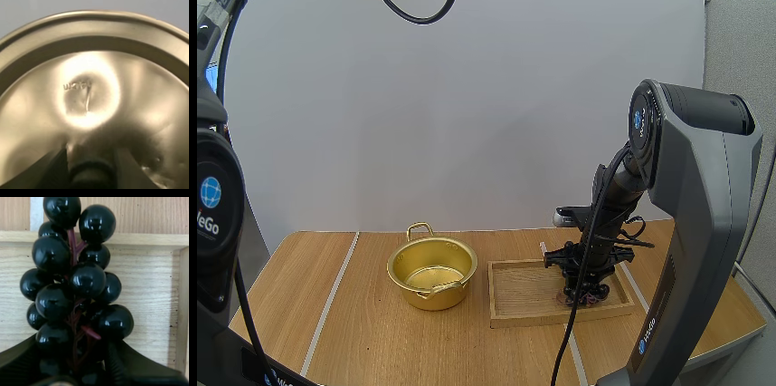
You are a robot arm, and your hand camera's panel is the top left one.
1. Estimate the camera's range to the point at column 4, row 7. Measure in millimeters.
approximately 386 mm
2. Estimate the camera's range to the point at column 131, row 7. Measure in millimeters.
approximately 370 mm
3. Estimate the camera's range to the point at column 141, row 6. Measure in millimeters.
approximately 369 mm
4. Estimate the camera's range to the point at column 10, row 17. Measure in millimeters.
approximately 385 mm
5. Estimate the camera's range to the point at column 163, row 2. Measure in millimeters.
approximately 364 mm
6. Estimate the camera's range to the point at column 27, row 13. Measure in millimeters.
approximately 383 mm
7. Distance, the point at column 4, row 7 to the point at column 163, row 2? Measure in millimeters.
approximately 230 mm
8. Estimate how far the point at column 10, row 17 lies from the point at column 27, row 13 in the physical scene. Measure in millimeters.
approximately 25 mm
